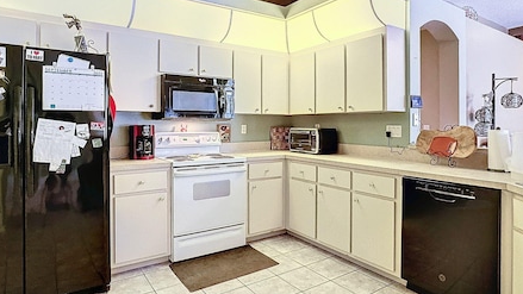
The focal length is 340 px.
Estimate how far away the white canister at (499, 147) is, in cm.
239.8
